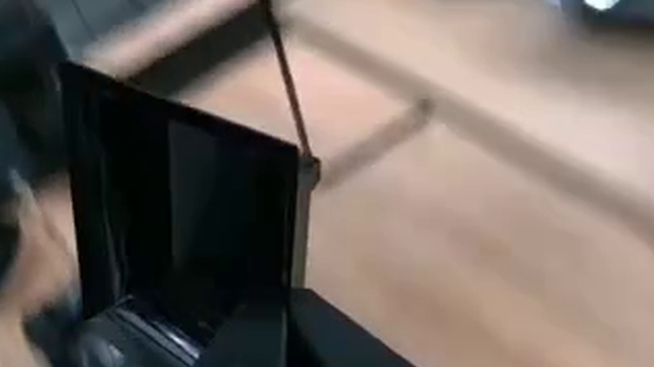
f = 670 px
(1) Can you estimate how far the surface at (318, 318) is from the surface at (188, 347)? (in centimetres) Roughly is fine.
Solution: approx. 4 cm
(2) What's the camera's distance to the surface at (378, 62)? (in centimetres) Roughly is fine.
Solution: approx. 34 cm
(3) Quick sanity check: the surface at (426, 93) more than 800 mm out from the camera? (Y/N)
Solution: N
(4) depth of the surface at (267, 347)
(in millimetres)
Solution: approx. 81 mm
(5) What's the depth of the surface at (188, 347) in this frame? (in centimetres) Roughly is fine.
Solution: approx. 13 cm
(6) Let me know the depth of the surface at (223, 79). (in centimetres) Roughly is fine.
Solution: approx. 65 cm
